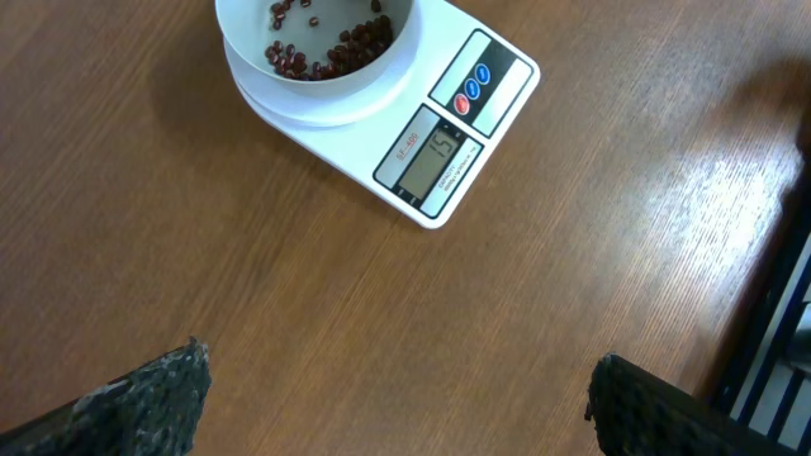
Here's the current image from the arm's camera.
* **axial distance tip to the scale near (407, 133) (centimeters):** 23
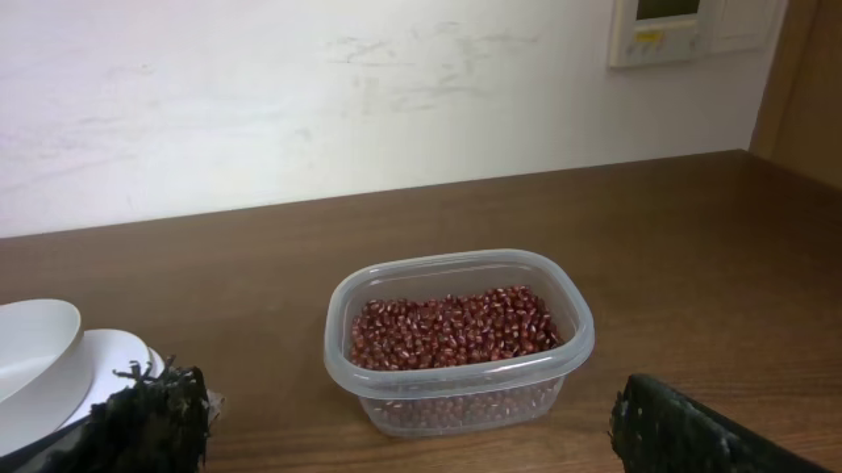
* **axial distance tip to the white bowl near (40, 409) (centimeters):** 10
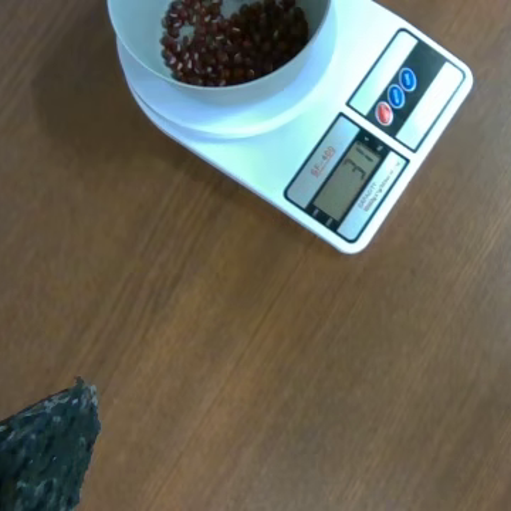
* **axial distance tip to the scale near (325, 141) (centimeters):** 23
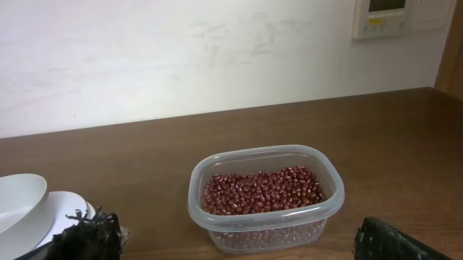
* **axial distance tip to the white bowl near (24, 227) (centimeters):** 11
